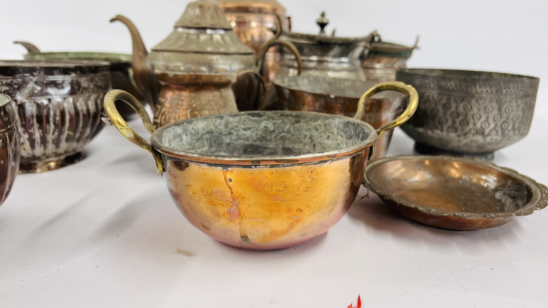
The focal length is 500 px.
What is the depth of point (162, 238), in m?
0.454
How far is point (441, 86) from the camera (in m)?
0.600
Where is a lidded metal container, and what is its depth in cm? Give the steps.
Pixel: (325, 54)
Opposite edges: (282, 53), (360, 54)
Size in the image = √((360 - 282)² + (54 - 53)²) = 78 px
Physical size ≈ 11.8 cm
Depth = focal length · physical size / size in the image = 500 · 11.8 / 78 = 75.6 cm
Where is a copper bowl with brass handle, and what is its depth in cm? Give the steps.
Pixel: (262, 167)
Opposite edges: (157, 167), (363, 167)
Size in the image = 363 - 157 = 206 px
Physical size ≈ 16.1 cm
Depth = focal length · physical size / size in the image = 500 · 16.1 / 206 = 39.1 cm
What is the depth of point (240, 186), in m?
0.367
